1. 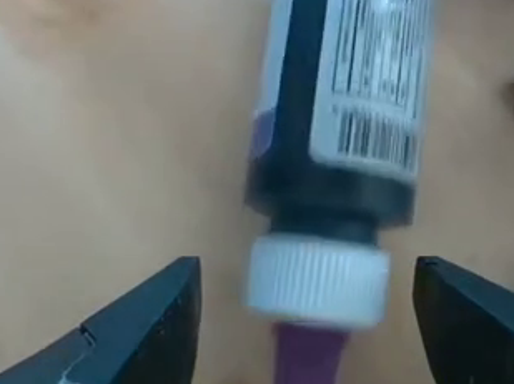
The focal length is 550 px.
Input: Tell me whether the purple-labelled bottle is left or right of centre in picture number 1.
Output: Right.
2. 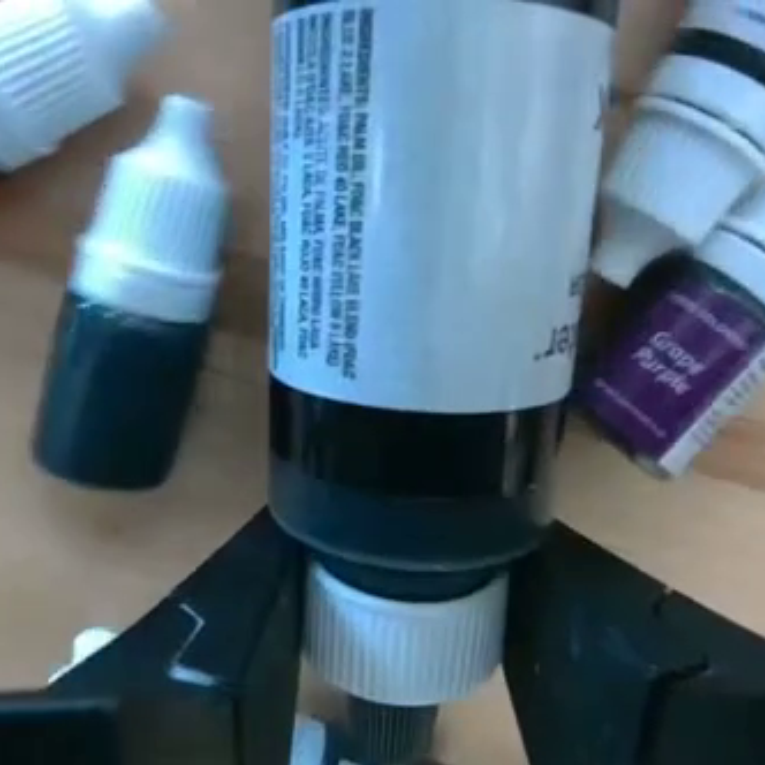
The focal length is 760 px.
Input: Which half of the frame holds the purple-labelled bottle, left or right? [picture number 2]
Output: Right.
